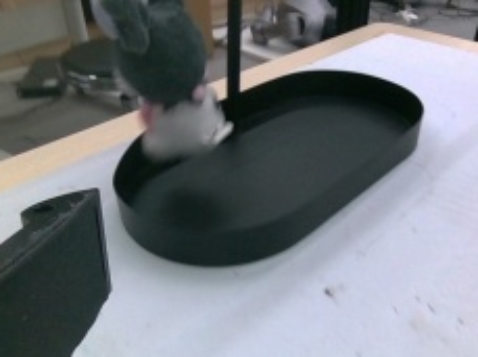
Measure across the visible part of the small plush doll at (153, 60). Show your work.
True size ≈ 5.8 cm
Endpoints: (117, 72), (203, 45)
Apparent size = √((203 - 117)² + (72 - 45)²) = 90 px
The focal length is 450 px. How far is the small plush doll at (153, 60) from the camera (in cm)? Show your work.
Depth = focal length × true size / apparent size = 450 × 5.8 / 90 = 29.0 cm
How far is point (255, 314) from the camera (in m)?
0.252
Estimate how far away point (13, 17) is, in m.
1.631
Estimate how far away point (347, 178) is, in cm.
31.7
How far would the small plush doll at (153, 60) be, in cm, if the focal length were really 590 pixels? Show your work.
Depth = focal length × true size / apparent size = 590 × 5.8 / 90 = 38.0 cm
